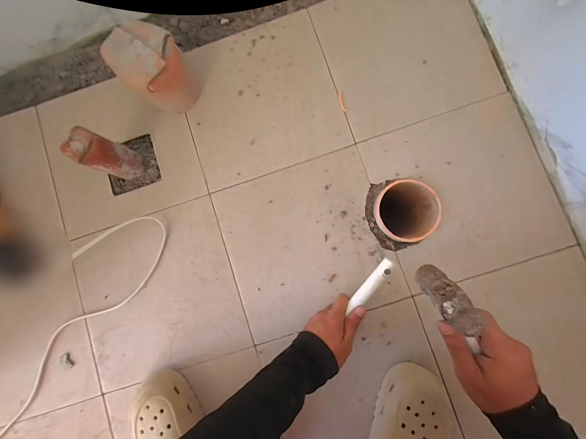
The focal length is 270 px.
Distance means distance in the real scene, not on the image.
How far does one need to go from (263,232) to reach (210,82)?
321 mm

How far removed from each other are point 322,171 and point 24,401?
2.311 ft

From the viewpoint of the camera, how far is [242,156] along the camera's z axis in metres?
0.52

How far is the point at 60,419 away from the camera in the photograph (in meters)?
0.49

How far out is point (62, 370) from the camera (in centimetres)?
50.3

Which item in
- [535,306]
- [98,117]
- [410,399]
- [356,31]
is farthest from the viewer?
[98,117]

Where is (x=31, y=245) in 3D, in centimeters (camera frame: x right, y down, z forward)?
(-50.2, 5.1, 51.4)

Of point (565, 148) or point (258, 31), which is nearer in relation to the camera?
point (565, 148)

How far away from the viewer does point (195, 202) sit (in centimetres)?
52.3

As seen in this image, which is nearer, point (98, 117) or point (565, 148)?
point (565, 148)

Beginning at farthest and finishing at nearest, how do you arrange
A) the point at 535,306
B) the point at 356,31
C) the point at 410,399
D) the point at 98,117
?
the point at 98,117 > the point at 356,31 > the point at 535,306 > the point at 410,399

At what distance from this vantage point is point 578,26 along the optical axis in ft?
1.20

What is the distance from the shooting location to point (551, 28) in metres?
0.40

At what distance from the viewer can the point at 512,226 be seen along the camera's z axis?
18.71 inches

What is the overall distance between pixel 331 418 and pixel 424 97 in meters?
0.61

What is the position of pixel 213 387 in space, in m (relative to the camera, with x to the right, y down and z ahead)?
(-0.146, 0.311, 0.494)

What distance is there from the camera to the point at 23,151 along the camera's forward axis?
531 mm

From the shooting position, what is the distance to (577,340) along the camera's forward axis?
45.3cm

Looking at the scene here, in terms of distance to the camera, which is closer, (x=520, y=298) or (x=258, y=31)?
(x=520, y=298)

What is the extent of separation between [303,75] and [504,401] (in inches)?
22.53

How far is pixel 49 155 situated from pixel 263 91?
0.46 meters

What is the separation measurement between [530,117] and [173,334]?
0.76 metres

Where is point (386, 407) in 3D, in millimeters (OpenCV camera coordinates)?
(149, 301, 428)
